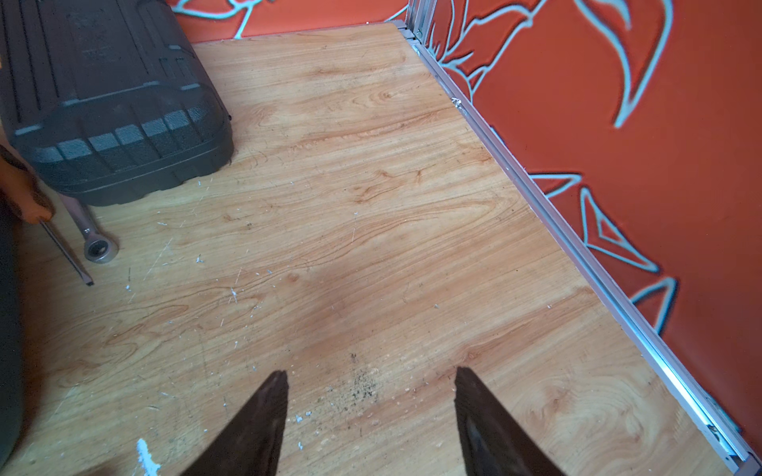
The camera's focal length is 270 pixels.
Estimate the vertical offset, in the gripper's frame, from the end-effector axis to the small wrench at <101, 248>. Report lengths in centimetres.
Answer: 2.1 cm down
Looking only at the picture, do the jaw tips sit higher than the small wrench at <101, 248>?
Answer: No
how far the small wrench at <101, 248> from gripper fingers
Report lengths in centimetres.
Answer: Around 25.9 cm
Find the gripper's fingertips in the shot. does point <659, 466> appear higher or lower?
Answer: Lower
